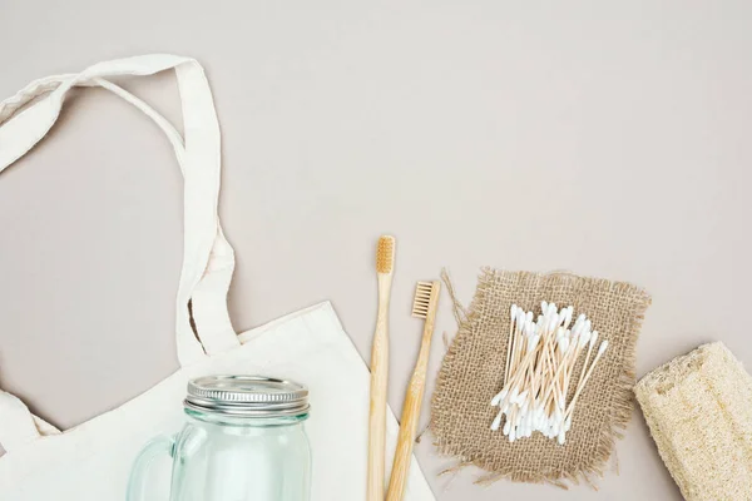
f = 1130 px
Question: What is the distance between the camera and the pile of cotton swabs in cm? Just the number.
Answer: 75.3

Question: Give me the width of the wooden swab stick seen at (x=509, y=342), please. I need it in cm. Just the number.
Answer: 0.4

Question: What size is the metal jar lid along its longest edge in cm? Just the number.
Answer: 7.2

